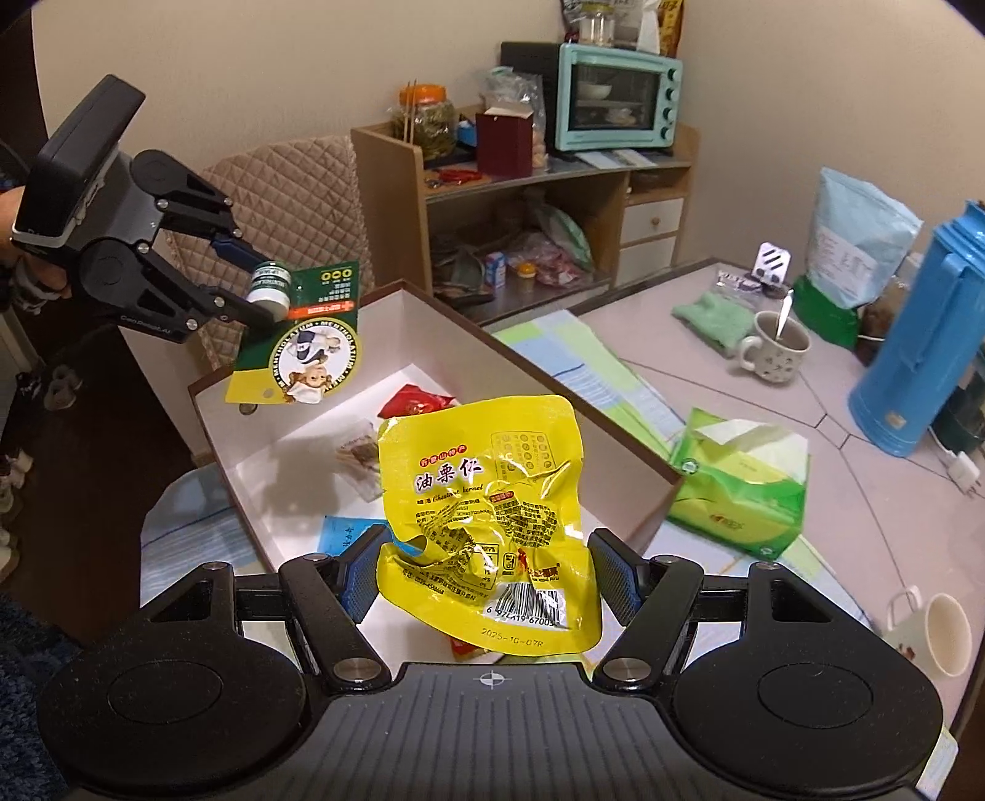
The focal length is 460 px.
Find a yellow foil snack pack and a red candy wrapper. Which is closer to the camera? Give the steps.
Yellow foil snack pack: pixel (480, 482), depth ≈ 15.3 cm
Red candy wrapper: pixel (412, 398), depth ≈ 47.7 cm
Compare the depths: 15.3 < 47.7
Answer: yellow foil snack pack
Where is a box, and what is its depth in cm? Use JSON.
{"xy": [278, 466], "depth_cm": 43.7}
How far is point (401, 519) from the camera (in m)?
0.147
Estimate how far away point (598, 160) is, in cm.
101.0
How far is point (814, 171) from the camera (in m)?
0.828
